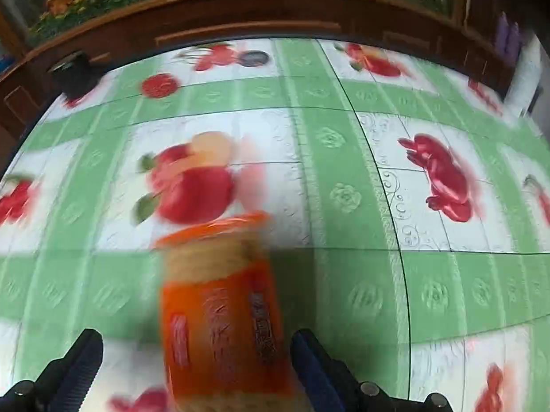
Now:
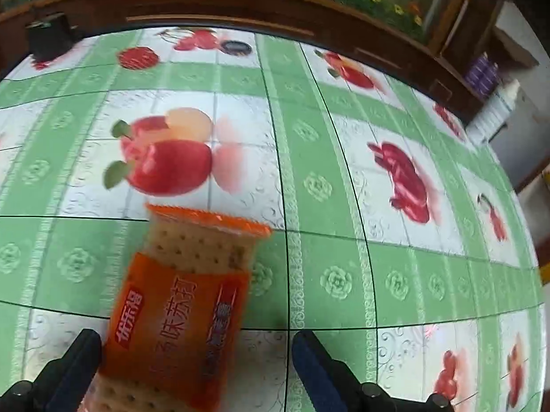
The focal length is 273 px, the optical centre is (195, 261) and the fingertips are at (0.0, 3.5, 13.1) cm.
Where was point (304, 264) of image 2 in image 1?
[332, 283]
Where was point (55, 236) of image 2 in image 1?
[95, 270]
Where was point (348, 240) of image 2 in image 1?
[379, 252]
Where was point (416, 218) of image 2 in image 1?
[457, 217]
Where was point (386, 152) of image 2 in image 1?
[419, 145]
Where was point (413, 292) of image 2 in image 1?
[454, 302]
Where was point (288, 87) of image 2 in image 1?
[310, 92]
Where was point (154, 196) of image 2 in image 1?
[183, 225]
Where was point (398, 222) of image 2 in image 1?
[437, 224]
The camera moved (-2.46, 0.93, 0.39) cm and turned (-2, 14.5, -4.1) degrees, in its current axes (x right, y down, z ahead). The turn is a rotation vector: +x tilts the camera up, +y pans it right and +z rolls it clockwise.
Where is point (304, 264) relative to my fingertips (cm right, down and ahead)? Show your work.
Same point in image 1: (332, 283)
Lens distortion: too large to triangulate
Depth ≈ 14.6 cm
Right of the camera ≈ 6.2 cm
Down from the camera ≈ 0.2 cm
From the fingertips = (right, down, depth) − fingertips = (6.2, 0.2, 14.6) − (0.0, 3.5, 13.1) = (6.2, -3.3, 1.5) cm
Between the fingers? no
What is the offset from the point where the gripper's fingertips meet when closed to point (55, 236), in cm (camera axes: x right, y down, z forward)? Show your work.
Same point in image 1: (95, 270)
Lens distortion: too large to triangulate
Depth ≈ 14.7 cm
Right of the camera ≈ -8.4 cm
Down from the camera ≈ -1.5 cm
From the fingertips = (right, down, depth) − fingertips = (-8.4, -1.5, 14.7) − (0.0, 3.5, 13.1) = (-8.4, -5.0, 1.6) cm
Between the fingers? no
